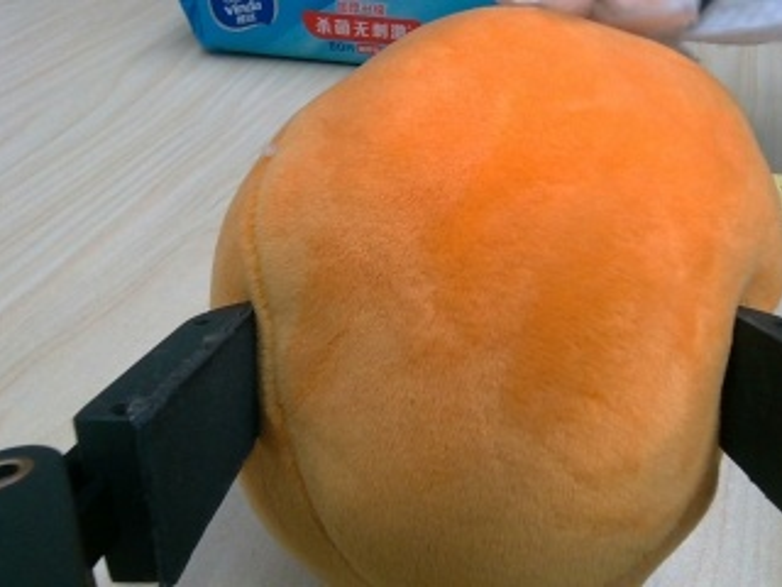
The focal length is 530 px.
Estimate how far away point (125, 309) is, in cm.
18.1
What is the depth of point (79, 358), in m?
0.168
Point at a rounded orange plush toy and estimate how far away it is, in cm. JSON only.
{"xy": [502, 240], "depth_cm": 7.5}
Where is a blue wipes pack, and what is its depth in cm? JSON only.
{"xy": [306, 30], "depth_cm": 27.8}
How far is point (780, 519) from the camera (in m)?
0.147
